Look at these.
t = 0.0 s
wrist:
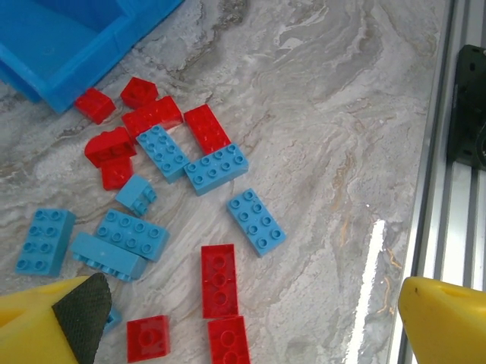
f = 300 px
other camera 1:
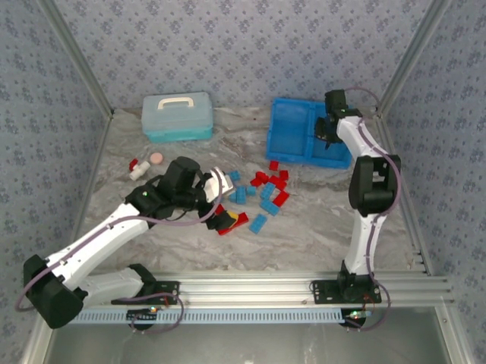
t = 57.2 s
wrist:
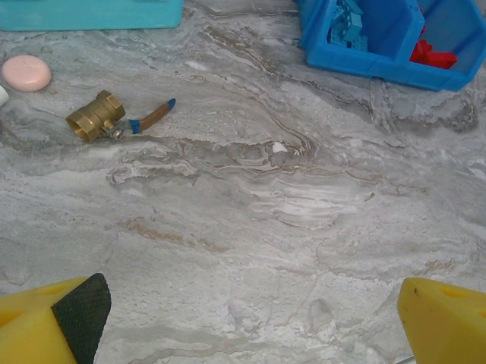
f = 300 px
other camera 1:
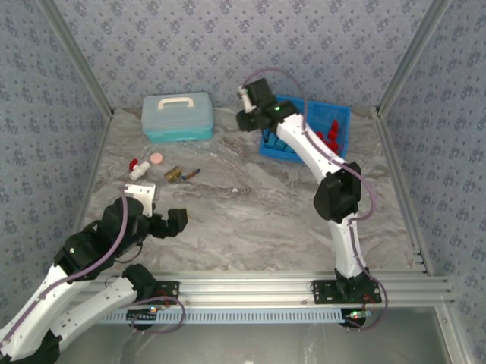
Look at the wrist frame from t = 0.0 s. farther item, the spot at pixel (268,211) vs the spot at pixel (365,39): the spot at pixel (365,39)
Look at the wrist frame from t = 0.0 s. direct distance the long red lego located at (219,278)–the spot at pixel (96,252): 11.4 cm
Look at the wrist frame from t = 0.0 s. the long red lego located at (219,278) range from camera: 27.4 cm
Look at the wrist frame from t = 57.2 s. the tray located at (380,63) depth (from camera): 48.6 cm
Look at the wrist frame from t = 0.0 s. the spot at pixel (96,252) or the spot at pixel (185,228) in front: the spot at pixel (96,252)
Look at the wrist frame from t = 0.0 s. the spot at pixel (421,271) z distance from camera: 30.1 cm
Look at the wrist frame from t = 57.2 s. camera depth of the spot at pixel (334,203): 40.4 cm
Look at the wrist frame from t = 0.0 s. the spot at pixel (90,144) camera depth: 31.2 cm
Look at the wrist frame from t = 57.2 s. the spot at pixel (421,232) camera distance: 42.0 cm
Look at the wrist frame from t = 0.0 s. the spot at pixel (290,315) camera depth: 27.9 cm
